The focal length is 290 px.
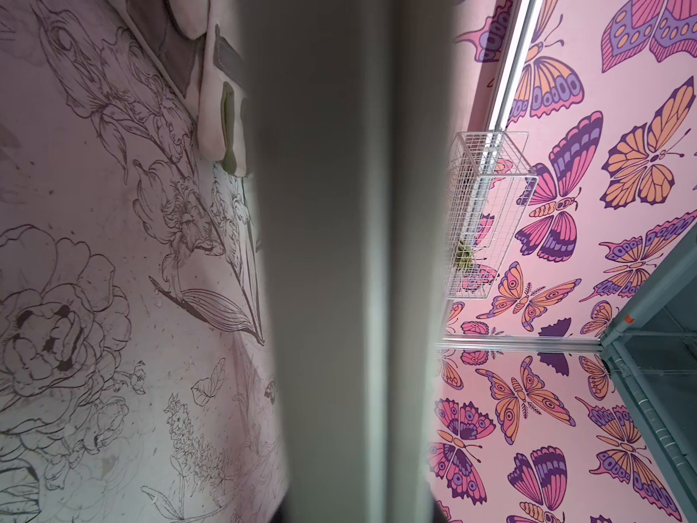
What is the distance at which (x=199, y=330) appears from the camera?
0.981ft

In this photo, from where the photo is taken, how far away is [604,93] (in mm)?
483

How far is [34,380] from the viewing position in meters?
0.158

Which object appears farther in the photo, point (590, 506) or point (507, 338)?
point (507, 338)

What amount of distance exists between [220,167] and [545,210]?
65.5 cm

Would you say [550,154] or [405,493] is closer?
[405,493]

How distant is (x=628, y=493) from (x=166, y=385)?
40.35 inches

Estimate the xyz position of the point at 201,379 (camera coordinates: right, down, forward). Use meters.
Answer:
(-0.148, 0.112, 0.305)

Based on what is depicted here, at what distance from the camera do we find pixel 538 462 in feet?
2.369

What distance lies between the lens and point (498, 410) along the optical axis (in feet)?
2.637

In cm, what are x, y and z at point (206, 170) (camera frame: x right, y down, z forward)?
(-14.5, -8.8, 30.7)

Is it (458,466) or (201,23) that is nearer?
(201,23)

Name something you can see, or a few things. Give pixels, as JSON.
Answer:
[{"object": "grey band", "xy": [340, 271]}]

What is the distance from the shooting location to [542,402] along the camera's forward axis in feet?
2.674

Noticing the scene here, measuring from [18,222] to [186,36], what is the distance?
7.83 inches

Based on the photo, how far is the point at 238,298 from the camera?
1.259ft

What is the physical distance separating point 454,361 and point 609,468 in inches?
16.68

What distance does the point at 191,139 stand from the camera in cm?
27.9
